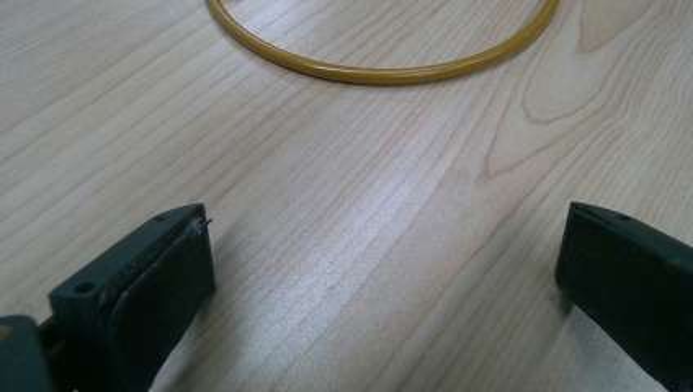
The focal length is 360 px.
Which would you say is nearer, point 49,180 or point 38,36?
point 49,180

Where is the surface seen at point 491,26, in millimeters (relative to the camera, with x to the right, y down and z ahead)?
(57, -67, 139)

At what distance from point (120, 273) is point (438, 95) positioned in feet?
0.353

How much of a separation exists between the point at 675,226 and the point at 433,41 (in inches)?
3.86

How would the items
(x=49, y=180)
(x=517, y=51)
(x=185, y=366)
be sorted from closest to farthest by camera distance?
1. (x=185, y=366)
2. (x=49, y=180)
3. (x=517, y=51)

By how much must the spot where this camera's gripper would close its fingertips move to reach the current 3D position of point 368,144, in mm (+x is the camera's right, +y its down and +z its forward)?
(-3, -24, 2)

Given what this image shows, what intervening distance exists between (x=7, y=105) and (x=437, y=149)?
0.150 metres

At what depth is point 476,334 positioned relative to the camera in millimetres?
89

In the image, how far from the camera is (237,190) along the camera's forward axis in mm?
108

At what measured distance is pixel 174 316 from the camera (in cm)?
6.9

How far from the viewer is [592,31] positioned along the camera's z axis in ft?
0.450

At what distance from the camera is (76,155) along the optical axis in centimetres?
11.5

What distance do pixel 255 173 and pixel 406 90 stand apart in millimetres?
60

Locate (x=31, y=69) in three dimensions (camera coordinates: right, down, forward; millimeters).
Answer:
(-118, -48, 132)

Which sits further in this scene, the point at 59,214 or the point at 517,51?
the point at 517,51

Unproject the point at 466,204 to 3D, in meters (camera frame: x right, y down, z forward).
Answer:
(0.036, 0.003, 0.105)

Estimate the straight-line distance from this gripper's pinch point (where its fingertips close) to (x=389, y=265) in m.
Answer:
0.020

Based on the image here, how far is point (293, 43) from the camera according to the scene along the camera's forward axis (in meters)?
0.136

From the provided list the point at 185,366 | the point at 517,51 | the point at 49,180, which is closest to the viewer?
the point at 185,366

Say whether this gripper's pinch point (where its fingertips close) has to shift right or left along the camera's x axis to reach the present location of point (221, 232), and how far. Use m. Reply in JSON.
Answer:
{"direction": "left", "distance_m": 0.046}

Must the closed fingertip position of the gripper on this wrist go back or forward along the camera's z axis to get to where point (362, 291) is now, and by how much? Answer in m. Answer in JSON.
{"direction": "back", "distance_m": 0.019}

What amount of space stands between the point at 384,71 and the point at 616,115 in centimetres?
8.0

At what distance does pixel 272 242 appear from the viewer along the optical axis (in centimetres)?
10.1

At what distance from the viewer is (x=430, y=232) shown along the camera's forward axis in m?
0.101

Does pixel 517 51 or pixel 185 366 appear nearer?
pixel 185 366

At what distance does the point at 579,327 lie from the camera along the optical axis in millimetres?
90

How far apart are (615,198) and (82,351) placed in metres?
0.133
